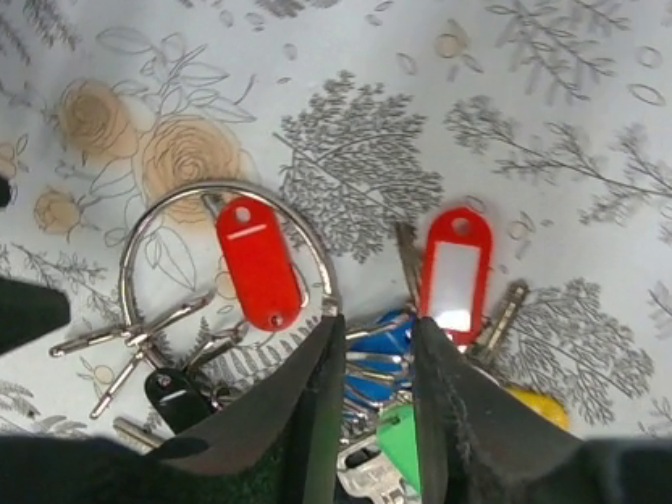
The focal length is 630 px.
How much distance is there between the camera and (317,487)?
8.6 cm

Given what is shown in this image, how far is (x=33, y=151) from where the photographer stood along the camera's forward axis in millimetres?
244

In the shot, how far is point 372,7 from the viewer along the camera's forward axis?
20.5 centimetres

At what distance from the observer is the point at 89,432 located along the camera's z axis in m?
0.26

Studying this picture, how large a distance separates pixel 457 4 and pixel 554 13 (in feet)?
0.10

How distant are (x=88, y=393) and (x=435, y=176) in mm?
163

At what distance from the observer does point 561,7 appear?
191 mm

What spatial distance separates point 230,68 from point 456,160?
0.08 meters

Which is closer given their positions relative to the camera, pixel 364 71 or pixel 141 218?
pixel 364 71

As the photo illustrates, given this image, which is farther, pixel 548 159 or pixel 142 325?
pixel 142 325

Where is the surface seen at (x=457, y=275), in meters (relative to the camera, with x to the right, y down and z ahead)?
(0.041, 0.008, 0.212)

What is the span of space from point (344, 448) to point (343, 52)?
0.465ft

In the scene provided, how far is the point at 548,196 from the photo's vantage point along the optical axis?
0.20 meters

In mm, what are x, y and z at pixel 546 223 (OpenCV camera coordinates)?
(70, -9, 205)

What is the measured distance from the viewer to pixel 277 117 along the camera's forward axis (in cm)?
21.9

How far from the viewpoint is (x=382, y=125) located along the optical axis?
211mm

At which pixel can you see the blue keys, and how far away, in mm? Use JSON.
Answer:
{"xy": [378, 341], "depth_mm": 222}

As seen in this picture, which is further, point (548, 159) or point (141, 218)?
point (141, 218)

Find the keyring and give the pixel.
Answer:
[223,186]
